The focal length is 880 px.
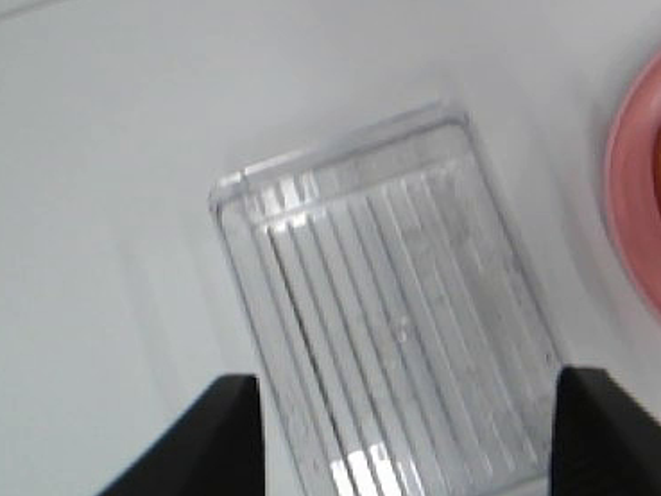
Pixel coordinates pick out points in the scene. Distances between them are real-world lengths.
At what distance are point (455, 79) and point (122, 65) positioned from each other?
187 millimetres

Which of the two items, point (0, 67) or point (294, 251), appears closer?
point (294, 251)

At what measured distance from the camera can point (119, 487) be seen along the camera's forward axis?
0.091 meters

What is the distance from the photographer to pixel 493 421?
1.448 feet

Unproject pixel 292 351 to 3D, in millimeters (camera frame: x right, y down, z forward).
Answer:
(-19, 53, 462)

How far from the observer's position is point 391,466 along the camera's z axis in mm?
446

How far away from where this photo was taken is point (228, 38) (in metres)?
0.499

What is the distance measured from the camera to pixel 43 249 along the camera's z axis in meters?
0.492

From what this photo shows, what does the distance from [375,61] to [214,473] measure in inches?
16.11

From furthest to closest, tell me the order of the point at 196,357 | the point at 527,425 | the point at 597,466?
1. the point at 196,357
2. the point at 527,425
3. the point at 597,466

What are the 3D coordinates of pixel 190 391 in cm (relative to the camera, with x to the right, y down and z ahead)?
(-7.1, 7.3, 46.7)

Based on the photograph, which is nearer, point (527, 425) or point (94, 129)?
point (527, 425)

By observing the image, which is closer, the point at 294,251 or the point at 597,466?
the point at 597,466

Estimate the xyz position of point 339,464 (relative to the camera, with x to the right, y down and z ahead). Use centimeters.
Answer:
(0.5, 10.8, 45.0)

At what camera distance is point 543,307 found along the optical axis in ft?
1.466

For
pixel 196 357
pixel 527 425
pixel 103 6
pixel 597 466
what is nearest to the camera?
pixel 597 466

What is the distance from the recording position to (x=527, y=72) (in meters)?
0.470

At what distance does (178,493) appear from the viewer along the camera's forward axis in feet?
0.289

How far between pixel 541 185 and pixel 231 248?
16.8cm

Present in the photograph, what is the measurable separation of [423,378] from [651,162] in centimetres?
16.2

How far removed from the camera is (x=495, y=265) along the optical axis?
1.488 ft

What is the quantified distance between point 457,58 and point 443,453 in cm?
21.0

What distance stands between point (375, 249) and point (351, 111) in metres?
0.078
